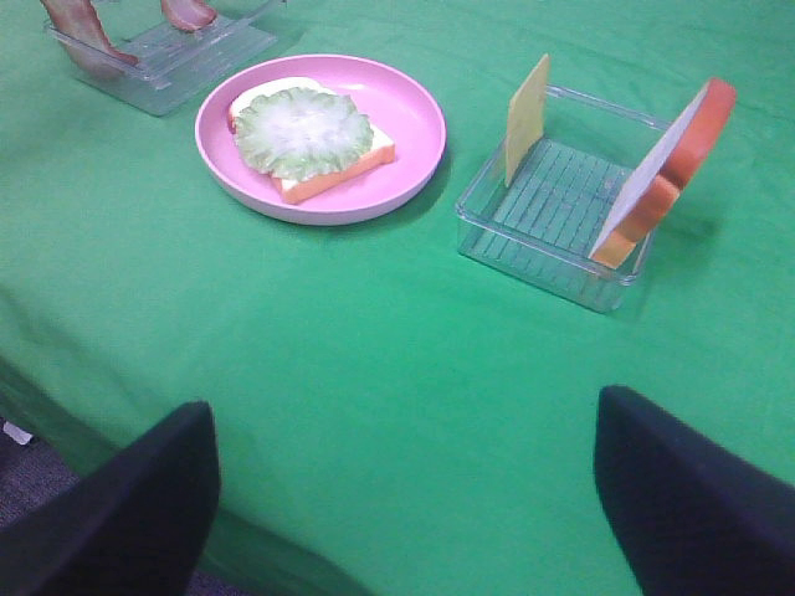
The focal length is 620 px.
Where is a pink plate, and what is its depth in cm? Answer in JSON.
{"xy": [395, 102], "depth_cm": 57.4}
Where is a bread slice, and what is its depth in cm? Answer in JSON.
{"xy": [293, 191], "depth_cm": 48.0}
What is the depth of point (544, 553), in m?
0.34
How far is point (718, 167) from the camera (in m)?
0.57
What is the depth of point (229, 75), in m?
0.60
